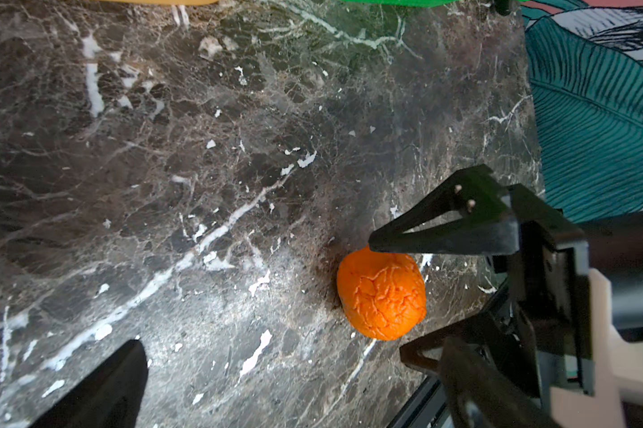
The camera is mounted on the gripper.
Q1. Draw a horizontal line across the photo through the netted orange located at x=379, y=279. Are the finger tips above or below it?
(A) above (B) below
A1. B

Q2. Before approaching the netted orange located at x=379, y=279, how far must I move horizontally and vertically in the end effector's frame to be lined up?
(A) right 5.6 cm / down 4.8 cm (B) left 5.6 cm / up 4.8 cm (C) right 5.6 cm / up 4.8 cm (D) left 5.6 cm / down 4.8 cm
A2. A

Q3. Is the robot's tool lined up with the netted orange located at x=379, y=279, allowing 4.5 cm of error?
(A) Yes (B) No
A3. B

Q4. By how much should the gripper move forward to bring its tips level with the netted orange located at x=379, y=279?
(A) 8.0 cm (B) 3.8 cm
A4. A

